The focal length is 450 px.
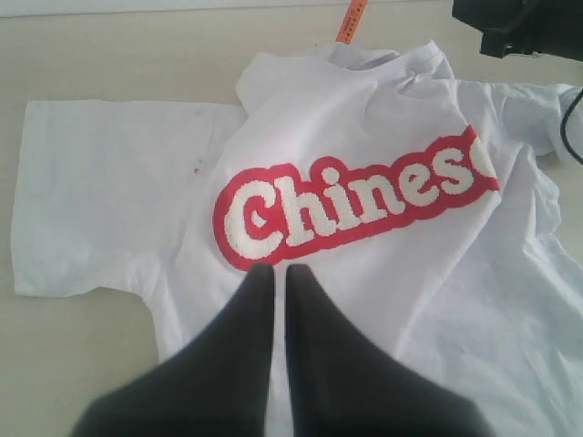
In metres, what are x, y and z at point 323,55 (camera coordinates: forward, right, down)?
(0.436, 0.034, -0.139)

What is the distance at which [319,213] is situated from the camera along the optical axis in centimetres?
41.7

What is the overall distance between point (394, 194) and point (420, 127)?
7.8cm

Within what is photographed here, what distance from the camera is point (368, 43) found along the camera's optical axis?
50.6 cm

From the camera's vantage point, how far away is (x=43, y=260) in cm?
35.1

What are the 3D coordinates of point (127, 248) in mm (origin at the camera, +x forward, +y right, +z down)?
(362, -130, 40)

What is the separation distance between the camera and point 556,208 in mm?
458

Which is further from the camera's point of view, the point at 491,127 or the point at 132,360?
the point at 491,127

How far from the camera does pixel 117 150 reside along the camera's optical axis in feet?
1.294

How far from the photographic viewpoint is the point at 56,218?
364 millimetres

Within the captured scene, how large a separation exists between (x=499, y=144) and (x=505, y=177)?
1.61 inches

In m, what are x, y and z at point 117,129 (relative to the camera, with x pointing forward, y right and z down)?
(0.402, -0.154, -0.061)

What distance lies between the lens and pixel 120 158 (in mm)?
392

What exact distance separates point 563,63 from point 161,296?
0.540 meters

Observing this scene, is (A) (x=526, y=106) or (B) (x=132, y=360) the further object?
(A) (x=526, y=106)

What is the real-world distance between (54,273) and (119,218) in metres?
0.063

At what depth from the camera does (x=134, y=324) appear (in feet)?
1.158

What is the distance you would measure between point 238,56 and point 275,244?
199mm

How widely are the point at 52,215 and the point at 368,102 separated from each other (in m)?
0.308

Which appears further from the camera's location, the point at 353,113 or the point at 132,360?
the point at 353,113

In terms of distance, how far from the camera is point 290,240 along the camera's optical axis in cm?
40.5
